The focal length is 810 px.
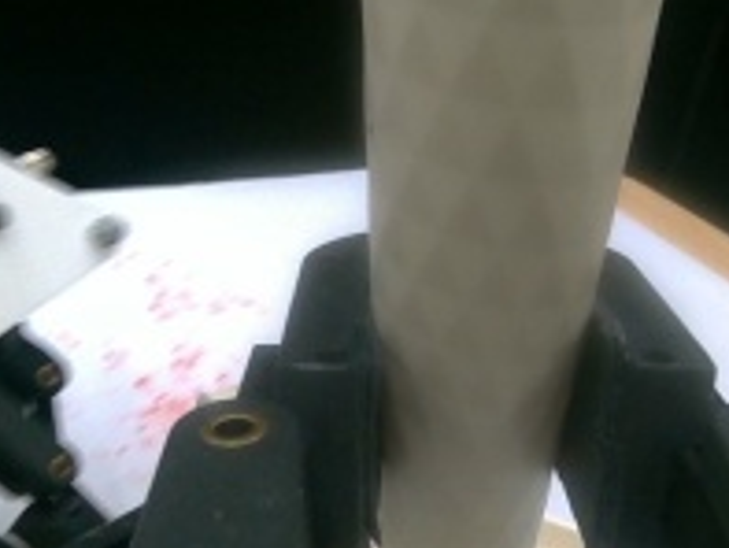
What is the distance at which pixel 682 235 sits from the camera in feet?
1.745

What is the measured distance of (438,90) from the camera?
0.213 feet

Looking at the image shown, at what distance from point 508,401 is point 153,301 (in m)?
0.298

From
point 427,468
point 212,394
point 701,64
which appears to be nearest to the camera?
point 427,468

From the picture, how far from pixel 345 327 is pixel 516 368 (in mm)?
18

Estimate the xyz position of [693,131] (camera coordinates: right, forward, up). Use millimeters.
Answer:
(554, 1332, 239)

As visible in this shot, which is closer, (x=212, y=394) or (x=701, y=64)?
(x=212, y=394)

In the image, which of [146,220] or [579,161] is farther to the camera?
[146,220]

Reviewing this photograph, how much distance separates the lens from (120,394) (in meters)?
0.304

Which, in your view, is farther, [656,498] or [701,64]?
[701,64]

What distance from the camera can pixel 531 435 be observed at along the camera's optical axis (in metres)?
0.087

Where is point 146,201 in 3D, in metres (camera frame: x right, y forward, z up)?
(-0.118, 0.440, 0.039)

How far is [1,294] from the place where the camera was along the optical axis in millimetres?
150

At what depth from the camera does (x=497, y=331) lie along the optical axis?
0.253 feet

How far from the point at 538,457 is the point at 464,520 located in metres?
0.012

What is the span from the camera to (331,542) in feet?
0.268

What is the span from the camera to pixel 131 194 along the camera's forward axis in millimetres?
447

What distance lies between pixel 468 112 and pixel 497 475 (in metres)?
0.043

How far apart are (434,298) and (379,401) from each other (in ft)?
0.063

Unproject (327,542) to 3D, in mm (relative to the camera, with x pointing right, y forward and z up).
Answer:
(-4, 82, -27)

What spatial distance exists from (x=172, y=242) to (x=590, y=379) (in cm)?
34.7

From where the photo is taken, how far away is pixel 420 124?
6.8cm

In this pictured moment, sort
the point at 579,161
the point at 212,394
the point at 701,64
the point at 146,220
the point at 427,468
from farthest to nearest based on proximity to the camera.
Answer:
the point at 701,64
the point at 146,220
the point at 212,394
the point at 427,468
the point at 579,161
